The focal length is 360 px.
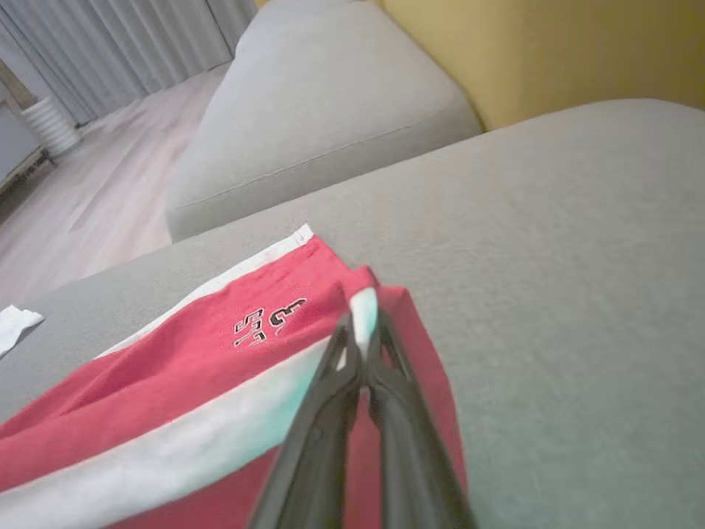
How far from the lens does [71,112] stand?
3.473 m

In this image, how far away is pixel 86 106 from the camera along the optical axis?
136.73 inches

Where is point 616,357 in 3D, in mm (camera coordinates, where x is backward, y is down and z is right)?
(-186, 50, 142)

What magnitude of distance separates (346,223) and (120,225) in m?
1.526

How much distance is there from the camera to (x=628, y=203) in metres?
0.262

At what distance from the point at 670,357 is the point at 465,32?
0.564 m

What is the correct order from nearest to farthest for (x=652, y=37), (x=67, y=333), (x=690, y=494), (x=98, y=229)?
(x=690, y=494)
(x=67, y=333)
(x=652, y=37)
(x=98, y=229)

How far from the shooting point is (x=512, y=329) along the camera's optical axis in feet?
0.704

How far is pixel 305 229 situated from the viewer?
346 mm

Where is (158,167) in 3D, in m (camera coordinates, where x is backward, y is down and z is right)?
(-1.886, -0.486, -0.978)

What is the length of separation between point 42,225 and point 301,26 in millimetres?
1658

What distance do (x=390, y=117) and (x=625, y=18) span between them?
310 mm

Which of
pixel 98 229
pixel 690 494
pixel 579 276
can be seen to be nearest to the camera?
pixel 690 494

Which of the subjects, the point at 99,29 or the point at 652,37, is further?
the point at 99,29

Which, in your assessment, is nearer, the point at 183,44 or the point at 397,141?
the point at 397,141

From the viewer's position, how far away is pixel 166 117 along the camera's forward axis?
8.638ft

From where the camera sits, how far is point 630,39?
0.436 metres

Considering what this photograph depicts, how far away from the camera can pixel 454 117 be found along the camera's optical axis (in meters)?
0.578

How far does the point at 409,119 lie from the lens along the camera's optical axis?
576 mm

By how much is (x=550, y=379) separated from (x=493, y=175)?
20.5cm

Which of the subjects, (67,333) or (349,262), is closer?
(349,262)

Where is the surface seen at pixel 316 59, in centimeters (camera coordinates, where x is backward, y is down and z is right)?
(-86.9, -46.8, -8.3)

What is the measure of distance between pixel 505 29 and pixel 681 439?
0.492 metres
